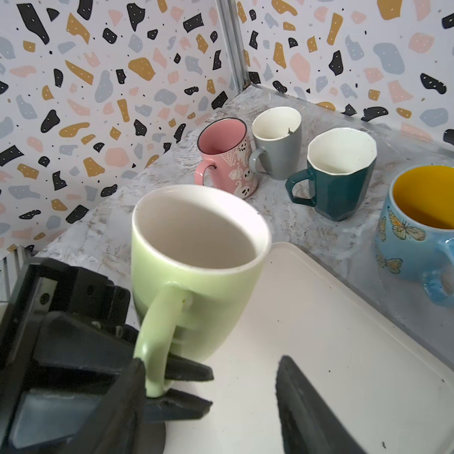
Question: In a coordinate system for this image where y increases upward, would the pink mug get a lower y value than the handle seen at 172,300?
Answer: no

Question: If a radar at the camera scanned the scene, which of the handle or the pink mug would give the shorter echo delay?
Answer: the handle

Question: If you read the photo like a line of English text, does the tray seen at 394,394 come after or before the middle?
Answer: after

